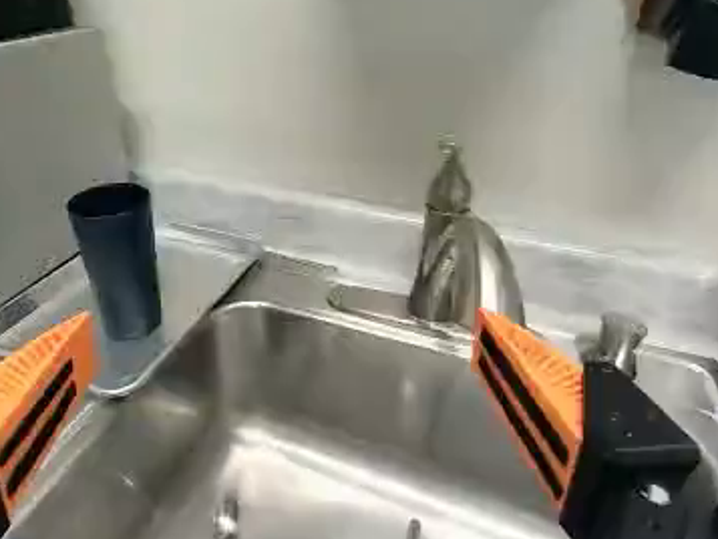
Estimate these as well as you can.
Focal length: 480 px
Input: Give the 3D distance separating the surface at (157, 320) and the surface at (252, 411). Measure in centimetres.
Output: It comes to 20.5 cm.
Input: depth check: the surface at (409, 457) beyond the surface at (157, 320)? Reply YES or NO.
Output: YES
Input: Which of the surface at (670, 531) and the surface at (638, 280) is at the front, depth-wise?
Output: The surface at (670, 531) is the nearer one.
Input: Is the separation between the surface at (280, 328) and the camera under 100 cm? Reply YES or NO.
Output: YES
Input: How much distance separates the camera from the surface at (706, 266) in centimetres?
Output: It's roughly 61.5 cm from the lens.
